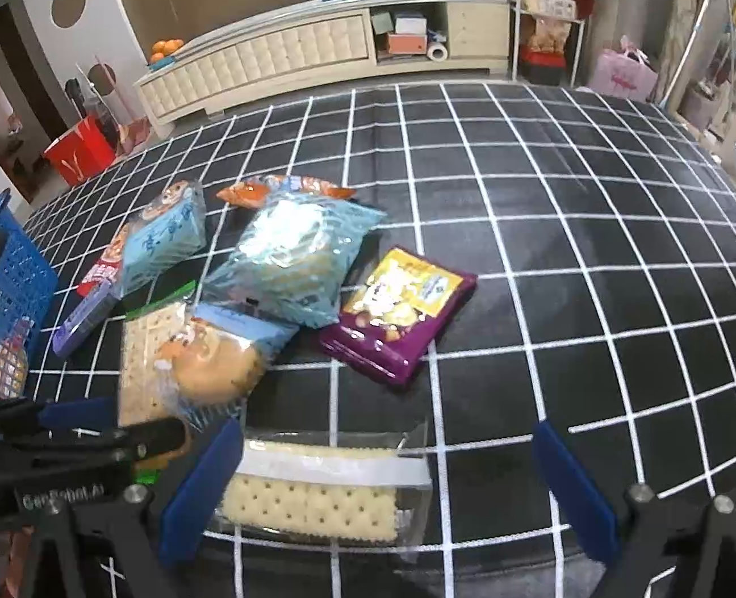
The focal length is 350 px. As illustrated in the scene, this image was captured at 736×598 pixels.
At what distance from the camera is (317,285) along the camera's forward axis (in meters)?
0.183

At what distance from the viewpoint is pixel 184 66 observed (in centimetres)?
114.5

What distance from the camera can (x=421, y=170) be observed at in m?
0.254

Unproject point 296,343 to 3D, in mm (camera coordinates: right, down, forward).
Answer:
(-40, 24, 189)

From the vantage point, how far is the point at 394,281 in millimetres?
189

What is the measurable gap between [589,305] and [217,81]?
168.3cm

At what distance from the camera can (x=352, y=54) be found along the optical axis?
121.0cm

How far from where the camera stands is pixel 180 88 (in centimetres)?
124.0

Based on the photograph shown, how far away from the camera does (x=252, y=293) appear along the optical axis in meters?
0.186

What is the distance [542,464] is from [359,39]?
1.558m

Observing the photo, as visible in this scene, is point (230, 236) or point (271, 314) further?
point (230, 236)

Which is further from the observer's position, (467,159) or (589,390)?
(467,159)

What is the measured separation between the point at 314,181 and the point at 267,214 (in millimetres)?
50

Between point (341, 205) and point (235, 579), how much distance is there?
21.2cm

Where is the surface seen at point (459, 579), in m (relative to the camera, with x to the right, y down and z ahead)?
(0.038, 0.121, 0.110)

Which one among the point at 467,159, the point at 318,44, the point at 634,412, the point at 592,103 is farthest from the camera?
the point at 318,44

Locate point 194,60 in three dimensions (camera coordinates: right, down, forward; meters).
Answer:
(-0.781, -1.065, 1.131)

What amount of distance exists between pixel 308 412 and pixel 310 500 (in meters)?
0.047

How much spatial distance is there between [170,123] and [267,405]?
1866mm

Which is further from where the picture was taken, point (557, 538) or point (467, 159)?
point (467, 159)

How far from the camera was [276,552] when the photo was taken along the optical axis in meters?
0.128

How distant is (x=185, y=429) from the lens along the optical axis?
151 mm

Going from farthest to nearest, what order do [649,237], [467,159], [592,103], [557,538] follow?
1. [592,103]
2. [467,159]
3. [649,237]
4. [557,538]
